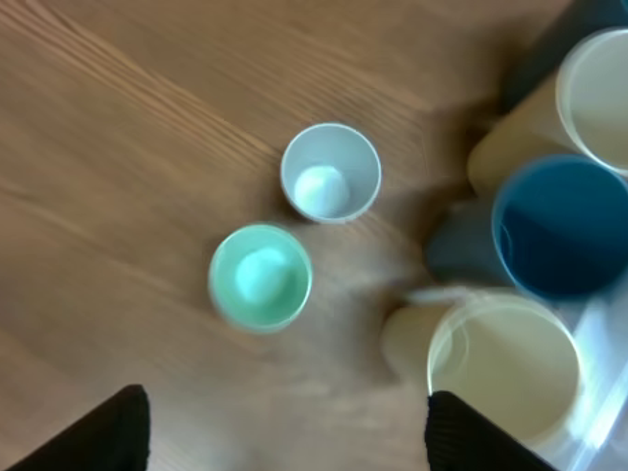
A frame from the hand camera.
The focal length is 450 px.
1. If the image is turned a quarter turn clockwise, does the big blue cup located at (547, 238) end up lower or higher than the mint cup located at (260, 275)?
lower
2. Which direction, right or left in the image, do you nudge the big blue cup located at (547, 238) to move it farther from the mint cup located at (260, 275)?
right
